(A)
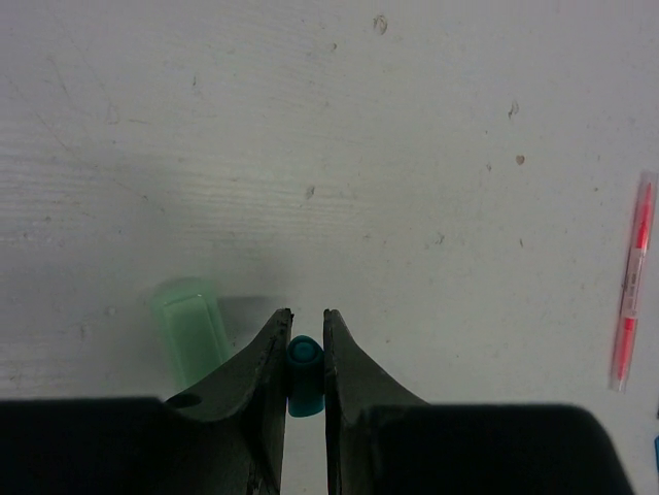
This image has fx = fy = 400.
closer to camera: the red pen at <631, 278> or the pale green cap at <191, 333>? the pale green cap
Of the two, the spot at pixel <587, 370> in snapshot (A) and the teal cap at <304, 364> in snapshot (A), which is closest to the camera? the teal cap at <304, 364> in snapshot (A)
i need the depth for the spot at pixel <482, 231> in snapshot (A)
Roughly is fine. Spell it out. nine inches
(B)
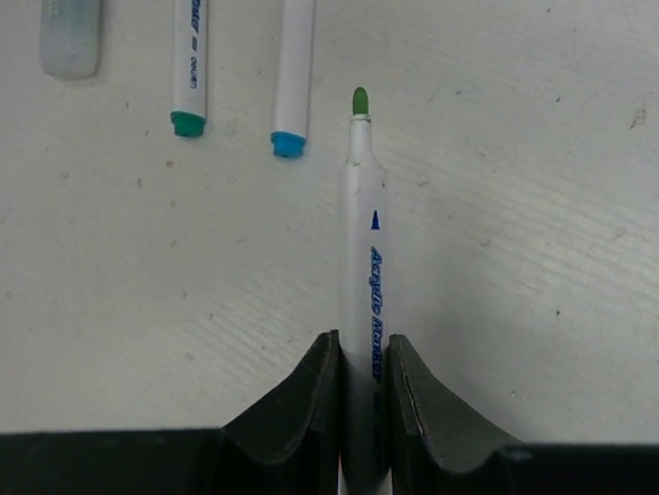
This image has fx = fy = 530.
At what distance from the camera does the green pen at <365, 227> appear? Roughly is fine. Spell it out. five inches
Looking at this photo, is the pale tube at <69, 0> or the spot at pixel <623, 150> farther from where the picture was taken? the pale tube at <69, 0>
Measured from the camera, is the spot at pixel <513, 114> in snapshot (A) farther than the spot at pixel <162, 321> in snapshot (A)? yes
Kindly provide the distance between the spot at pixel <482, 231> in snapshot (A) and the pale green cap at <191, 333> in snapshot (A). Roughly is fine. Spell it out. six inches
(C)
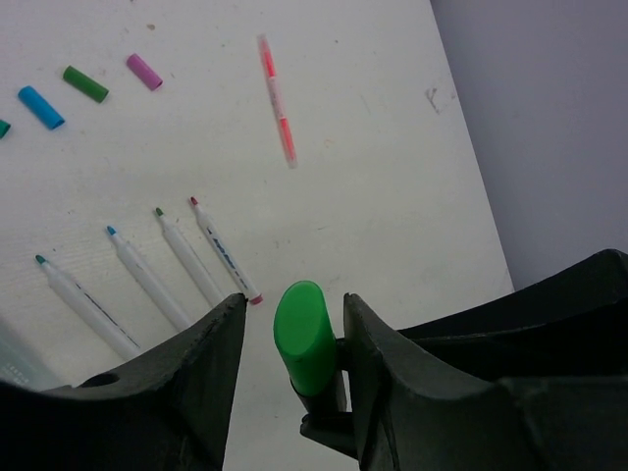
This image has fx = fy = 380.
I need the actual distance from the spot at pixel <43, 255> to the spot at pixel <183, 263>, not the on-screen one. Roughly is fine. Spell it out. four inches
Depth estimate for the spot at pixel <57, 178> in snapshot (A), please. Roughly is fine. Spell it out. five inches
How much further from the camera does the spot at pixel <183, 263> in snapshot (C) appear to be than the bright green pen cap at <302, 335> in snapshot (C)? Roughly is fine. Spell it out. eight inches
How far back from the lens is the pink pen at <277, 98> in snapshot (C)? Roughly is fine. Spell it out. sixteen inches
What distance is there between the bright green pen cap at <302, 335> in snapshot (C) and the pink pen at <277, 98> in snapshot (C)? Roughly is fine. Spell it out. fourteen inches
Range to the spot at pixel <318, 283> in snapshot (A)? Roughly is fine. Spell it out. seven inches
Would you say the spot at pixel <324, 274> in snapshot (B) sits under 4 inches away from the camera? no
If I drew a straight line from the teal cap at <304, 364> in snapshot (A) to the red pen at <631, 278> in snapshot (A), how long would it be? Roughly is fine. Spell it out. ten inches
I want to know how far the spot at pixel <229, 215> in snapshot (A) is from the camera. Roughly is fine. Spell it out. six inches
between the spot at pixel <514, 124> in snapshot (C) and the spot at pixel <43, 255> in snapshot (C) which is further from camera the spot at pixel <514, 124> in snapshot (C)
